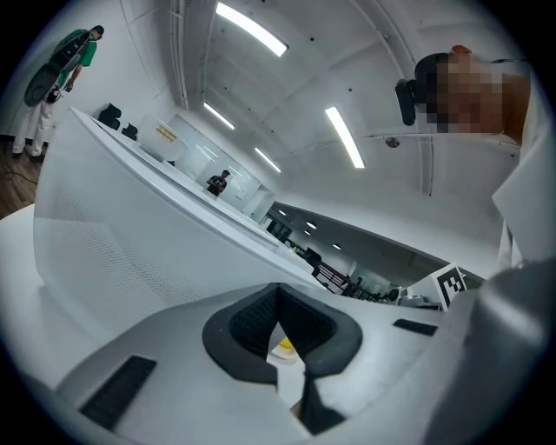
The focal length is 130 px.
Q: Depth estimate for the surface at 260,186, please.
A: 5406 millimetres
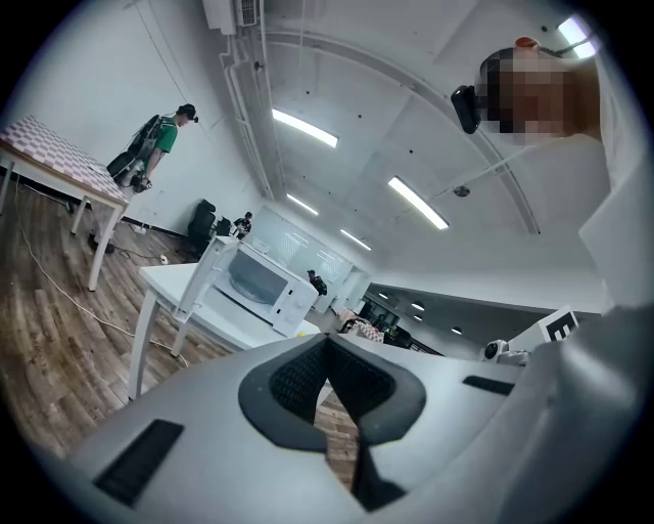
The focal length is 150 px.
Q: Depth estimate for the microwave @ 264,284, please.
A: 781 millimetres
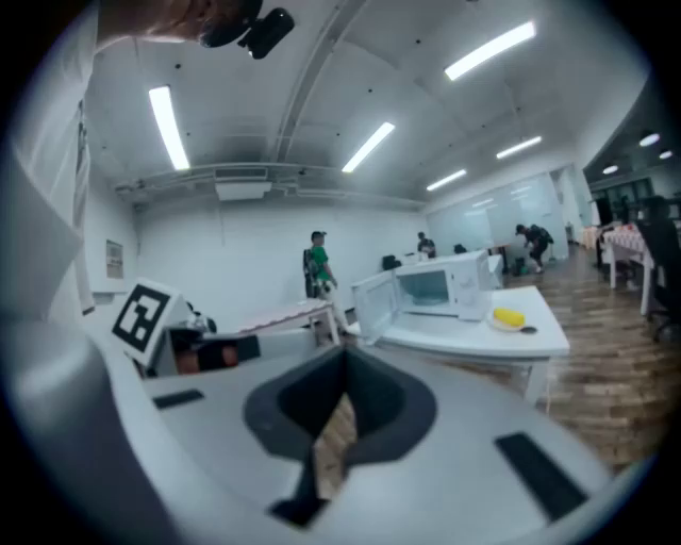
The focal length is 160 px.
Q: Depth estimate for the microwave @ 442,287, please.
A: 873 millimetres
